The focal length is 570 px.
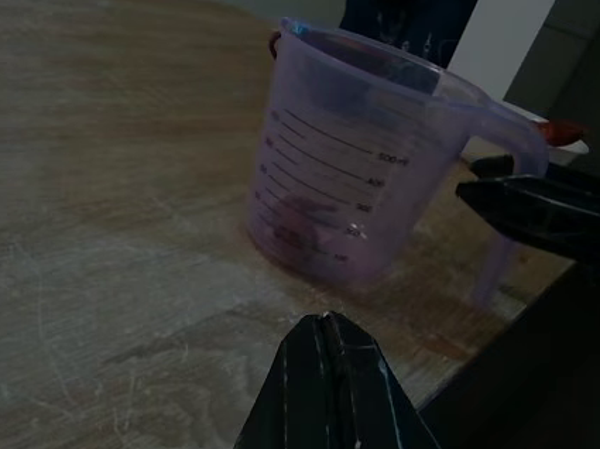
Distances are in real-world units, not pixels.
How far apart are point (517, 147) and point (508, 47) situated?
593mm

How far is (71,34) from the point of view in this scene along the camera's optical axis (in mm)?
509

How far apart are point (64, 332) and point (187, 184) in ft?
0.491

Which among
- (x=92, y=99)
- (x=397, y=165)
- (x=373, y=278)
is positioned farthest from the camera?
(x=92, y=99)

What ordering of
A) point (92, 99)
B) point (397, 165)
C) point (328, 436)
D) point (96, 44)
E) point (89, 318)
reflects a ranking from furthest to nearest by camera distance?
point (96, 44) → point (92, 99) → point (397, 165) → point (89, 318) → point (328, 436)

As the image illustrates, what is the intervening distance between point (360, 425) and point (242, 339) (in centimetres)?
15.8

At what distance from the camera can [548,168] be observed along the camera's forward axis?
26.9 cm

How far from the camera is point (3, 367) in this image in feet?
0.566

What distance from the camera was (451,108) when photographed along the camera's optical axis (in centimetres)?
23.7

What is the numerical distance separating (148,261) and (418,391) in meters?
0.130

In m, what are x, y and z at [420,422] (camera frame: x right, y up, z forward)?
(0.016, -0.027, 0.075)

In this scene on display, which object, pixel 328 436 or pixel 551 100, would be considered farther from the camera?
pixel 551 100

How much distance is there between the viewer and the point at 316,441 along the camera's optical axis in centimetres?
7.0

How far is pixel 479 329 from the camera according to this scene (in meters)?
0.298

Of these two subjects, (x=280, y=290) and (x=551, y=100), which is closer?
(x=280, y=290)

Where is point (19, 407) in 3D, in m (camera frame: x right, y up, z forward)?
(-0.084, -0.055, 0.162)

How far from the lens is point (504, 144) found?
0.256 m

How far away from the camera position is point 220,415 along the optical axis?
187mm

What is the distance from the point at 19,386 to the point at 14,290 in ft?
0.157

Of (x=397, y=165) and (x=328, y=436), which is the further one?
(x=397, y=165)

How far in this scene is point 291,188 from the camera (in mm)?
266

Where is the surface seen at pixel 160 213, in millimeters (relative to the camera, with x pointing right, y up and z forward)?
(-72, 5, 290)

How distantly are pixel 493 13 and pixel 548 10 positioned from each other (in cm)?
9.3
